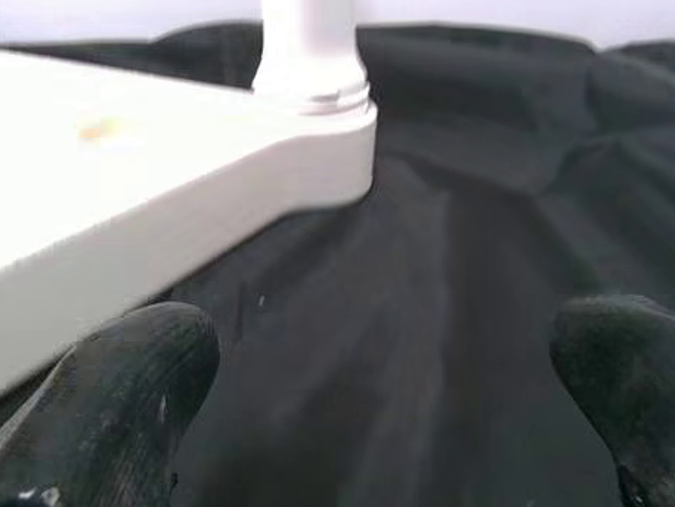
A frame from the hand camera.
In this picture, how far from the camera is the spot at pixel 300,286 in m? 0.233 m
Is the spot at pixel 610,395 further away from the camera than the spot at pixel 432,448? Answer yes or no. no
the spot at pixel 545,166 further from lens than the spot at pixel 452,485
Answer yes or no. yes
